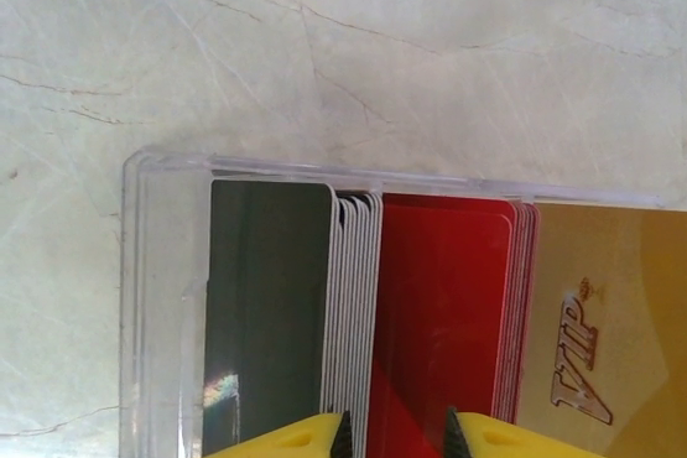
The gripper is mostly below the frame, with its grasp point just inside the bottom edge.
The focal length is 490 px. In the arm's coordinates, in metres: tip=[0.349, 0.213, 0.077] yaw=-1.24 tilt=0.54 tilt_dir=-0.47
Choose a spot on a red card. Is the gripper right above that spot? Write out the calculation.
Red card: pixel (438, 328)
Spot straight below the gripper: (375, 415)
Error right in the picture ~ 0.013 m
Error up in the picture ~ 0.019 m
Picture right, in the arm's axes = (cos(yaw), sin(yaw)) = (cos(-1.24), sin(-1.24)) = (0.325, -0.946)
Picture up, in the arm's axes = (-sin(yaw), cos(yaw)) = (0.946, 0.325)
Move = error right * picture right + error up * picture up = 0.013 * (0.325, -0.946) + 0.019 * (0.946, 0.325) = (0.022, -0.006) m
Goal = tip + move = (0.349, 0.213) + (0.022, -0.006) = (0.371, 0.207) m
Distance to move = sqrt(0.022**2 + (-0.006)**2) = 0.023 m
Lined up (within 0.02 m)? 0.023 >= 0.02, so no
